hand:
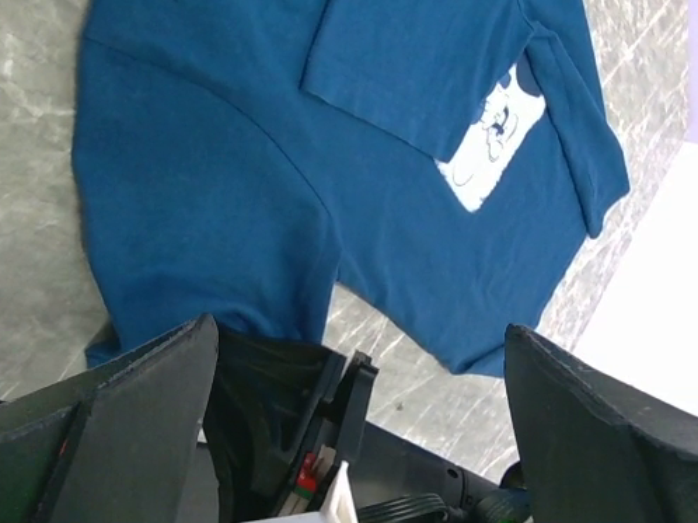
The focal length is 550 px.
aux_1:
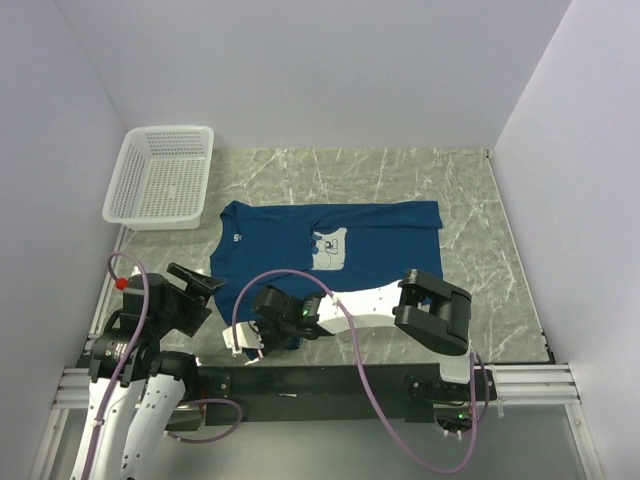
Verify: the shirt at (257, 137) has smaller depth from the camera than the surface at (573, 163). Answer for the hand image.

yep

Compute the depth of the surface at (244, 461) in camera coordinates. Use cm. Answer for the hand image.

about 24.9 cm

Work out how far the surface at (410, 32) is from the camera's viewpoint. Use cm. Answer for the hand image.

about 35.0 cm

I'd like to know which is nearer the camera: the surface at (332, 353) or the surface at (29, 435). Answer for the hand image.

the surface at (29, 435)

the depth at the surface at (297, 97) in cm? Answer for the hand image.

about 30.8 cm

